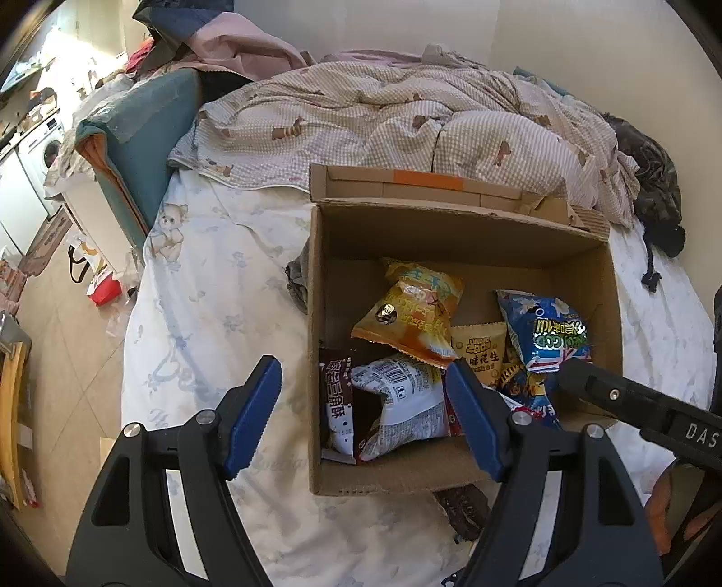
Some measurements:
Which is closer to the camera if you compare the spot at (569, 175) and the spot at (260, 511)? The spot at (260, 511)
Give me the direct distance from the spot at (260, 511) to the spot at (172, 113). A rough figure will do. Approximately 68 centimetres
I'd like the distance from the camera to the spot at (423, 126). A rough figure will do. Approximately 42 centimetres
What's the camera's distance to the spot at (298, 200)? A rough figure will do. Approximately 41 centimetres
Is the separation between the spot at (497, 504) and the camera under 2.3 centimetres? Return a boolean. False
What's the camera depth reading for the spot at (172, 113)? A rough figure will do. Approximately 39 centimetres
